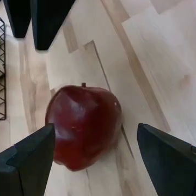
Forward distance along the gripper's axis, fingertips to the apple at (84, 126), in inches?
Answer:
1.2 in
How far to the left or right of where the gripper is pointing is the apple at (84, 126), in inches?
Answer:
Left 0.3 in
